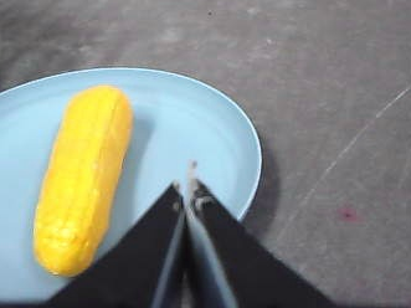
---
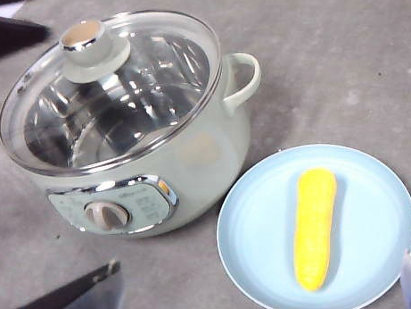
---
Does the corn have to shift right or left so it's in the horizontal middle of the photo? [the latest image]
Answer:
left
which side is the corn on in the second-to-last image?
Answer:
left
